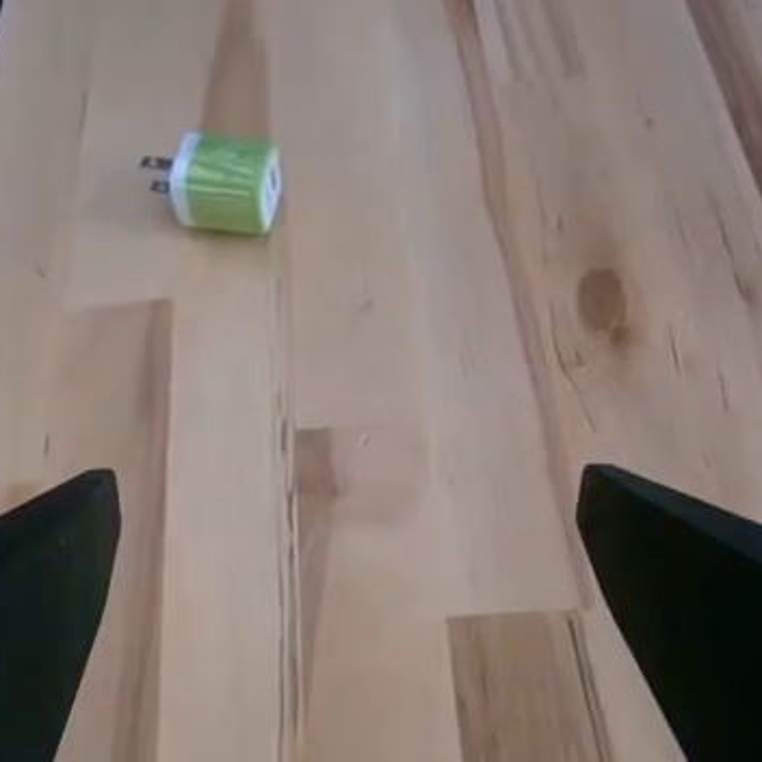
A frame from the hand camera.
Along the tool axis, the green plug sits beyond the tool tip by 16.5 centimeters.
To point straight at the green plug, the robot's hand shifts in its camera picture up.
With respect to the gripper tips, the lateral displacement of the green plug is 3.8 centimeters to the left.
